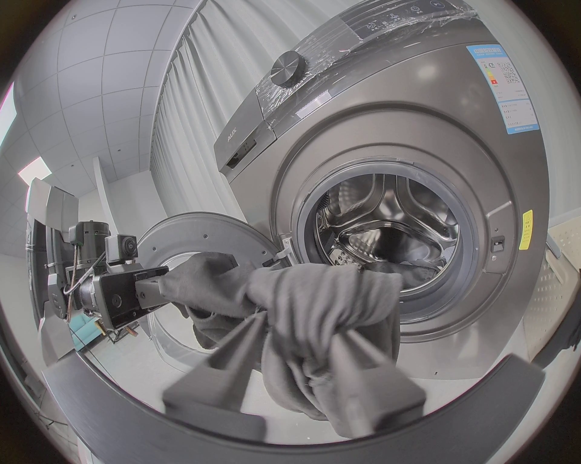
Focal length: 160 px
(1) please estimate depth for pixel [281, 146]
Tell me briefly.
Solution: It's about 26.0 cm away.
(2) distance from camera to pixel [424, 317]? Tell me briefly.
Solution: Somewhere near 22.3 cm.
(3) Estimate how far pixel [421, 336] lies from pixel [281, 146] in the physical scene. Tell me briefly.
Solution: About 48.7 cm, straight-line.
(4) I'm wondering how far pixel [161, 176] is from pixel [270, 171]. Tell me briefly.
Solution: approx 346.4 cm
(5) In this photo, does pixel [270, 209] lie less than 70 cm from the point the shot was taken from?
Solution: Yes.
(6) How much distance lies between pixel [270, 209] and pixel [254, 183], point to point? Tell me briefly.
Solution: I'd say 6.9 cm.
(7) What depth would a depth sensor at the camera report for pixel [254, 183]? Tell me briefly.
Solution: Depth: 34.5 cm.
